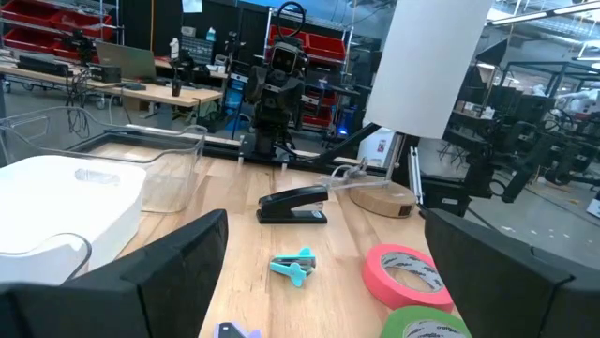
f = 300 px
Operator: How should the TCP move, along its own three axes, to reach the green tape roll at (415, 322)?
Robot: right by 4.2 inches, down by 7.8 inches, forward by 5.7 inches
Operator: Check: the black stapler at (277, 203) lies to the left of the end effector? Return a boolean.
Robot: true
Operator: By how much should the gripper move forward to bring its tips level with the black stapler at (277, 203)?
Robot: 13.7 inches
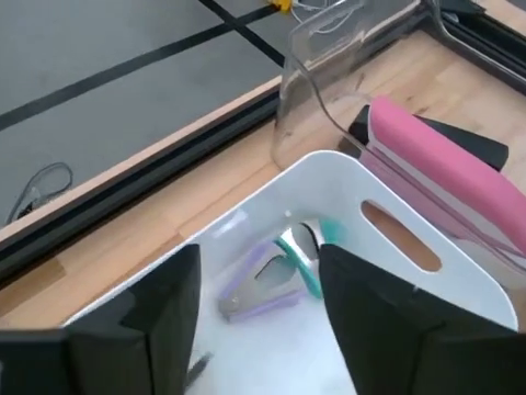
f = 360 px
Operator: Check: the pink stapler at (470, 191) lies to the left of the end effector? Return a boolean.
Robot: false
Operator: By how much should the gripper move forward to bring its tips level with the pink stapler at (470, 191)?
Robot: 5.0 inches
